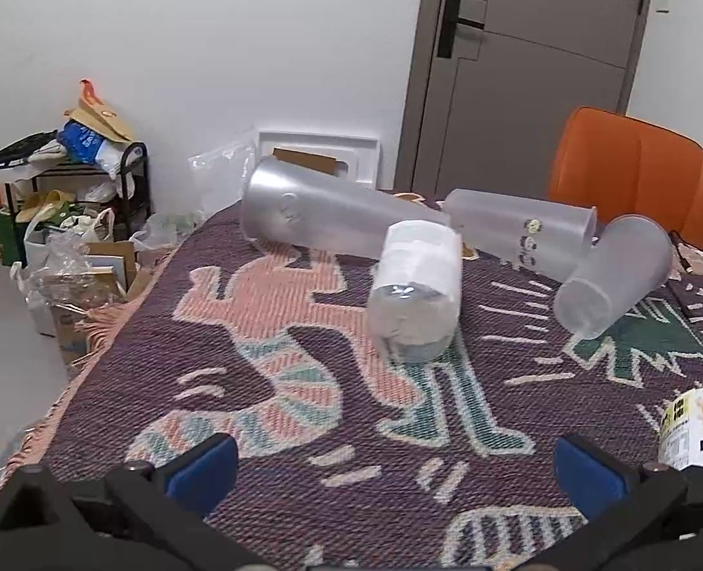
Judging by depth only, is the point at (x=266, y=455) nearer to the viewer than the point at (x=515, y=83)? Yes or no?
Yes.

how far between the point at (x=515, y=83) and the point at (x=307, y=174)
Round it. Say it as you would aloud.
One hundred forty-five centimetres.

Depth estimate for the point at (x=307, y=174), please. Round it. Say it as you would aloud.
Forty-three centimetres.

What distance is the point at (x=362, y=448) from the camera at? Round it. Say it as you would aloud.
Twenty-five centimetres.

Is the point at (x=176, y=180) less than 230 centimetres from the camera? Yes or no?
Yes.

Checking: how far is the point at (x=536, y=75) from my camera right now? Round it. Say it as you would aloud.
One hundred fifty-five centimetres.

